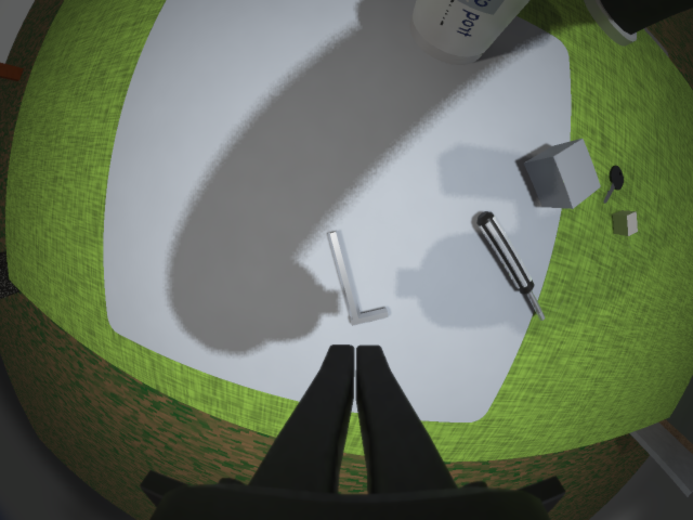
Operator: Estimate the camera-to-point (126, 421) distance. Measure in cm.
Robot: approx. 115.4cm
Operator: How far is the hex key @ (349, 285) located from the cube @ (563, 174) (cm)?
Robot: approx. 18.0cm
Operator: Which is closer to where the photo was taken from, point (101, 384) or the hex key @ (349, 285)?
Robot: the hex key @ (349, 285)
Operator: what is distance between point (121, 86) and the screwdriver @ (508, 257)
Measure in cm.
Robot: approx. 41.0cm
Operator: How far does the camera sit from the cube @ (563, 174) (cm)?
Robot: approx. 14.4cm
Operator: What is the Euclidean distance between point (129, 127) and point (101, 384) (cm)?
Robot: approx. 186.6cm
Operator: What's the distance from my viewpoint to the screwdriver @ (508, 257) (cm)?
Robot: approx. 18.2cm
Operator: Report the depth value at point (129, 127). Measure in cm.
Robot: approx. 18.7cm
